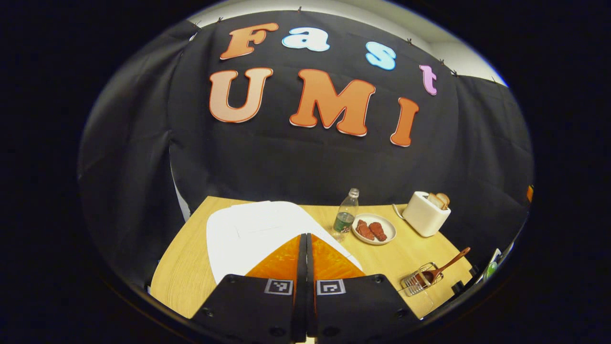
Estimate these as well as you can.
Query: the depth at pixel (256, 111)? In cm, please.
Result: roughly 58.8cm
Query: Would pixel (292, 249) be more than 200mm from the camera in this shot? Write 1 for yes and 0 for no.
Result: 0
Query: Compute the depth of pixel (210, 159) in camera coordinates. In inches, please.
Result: roughly 27.4in
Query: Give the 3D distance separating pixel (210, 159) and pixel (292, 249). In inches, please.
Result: roughly 30.5in
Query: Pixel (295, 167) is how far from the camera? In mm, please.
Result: roughly 666mm
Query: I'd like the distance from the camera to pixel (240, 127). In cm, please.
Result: roughly 60.7cm
